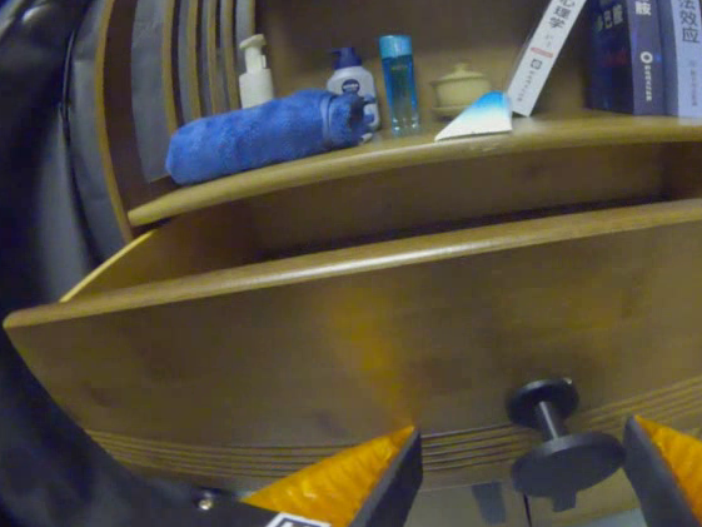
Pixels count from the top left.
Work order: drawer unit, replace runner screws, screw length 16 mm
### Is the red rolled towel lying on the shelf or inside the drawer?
On the shelf, but it's blue, not red.

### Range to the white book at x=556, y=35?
330 mm.

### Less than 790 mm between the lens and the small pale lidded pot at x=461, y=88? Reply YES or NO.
YES.

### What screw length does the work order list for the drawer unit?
16 mm

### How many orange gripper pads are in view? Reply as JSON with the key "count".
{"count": 2}

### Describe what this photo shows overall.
A wooden drawer with a dark round knob is pulled open beneath a shelf. On the shelf are a rolled blue towel, some bottles, a small pale lidded pot and several books with Chinese writing on their spines. Two gripper fingers with orange pads reach in from the bottom of the view.

